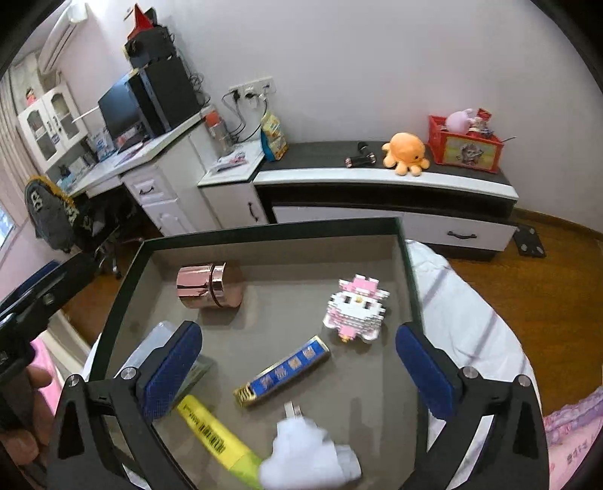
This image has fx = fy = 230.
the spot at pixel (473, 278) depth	0.88 m
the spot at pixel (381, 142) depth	0.98 m
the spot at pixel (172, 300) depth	0.24 m
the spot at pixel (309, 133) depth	1.08 m
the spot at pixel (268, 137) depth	0.96 m
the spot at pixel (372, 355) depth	0.17 m
